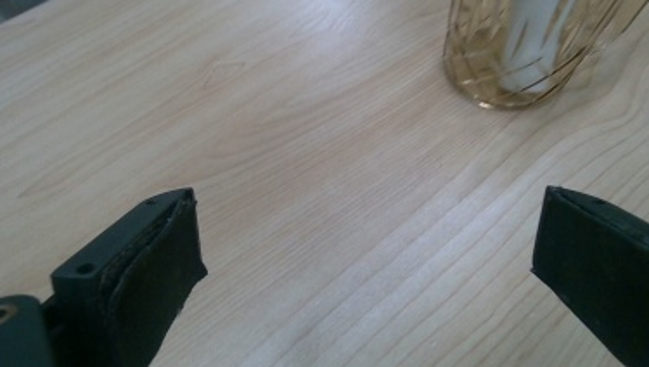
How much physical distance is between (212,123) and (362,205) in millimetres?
108

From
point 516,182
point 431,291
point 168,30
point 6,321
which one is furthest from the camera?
point 168,30

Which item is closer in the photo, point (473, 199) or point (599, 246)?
point (599, 246)

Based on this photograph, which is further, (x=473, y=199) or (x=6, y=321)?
(x=473, y=199)

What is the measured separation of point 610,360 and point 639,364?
10.7 centimetres

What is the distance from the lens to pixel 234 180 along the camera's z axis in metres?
0.209

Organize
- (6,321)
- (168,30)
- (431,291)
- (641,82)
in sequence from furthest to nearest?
(168,30), (641,82), (431,291), (6,321)

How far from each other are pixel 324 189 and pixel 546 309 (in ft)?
0.378

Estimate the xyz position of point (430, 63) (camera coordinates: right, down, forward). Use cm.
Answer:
(6.6, -7.6, 23.5)

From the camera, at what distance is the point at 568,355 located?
0.495 feet

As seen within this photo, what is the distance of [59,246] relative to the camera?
0.661 feet

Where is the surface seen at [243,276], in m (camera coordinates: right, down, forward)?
(-0.039, 0.045, 0.183)

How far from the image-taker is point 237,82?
245 mm

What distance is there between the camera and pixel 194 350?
0.169 m

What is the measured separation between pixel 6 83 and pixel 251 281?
24.6 cm

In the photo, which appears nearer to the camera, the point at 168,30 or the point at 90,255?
the point at 90,255

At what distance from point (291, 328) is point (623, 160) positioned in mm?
185

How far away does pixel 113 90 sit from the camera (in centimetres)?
25.5

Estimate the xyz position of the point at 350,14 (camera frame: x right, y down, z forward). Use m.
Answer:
(0.018, -0.120, 0.265)

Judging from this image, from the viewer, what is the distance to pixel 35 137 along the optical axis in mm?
242

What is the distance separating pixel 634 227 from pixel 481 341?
105 millimetres

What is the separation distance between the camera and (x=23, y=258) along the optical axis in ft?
0.658

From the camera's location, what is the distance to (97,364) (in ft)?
0.200
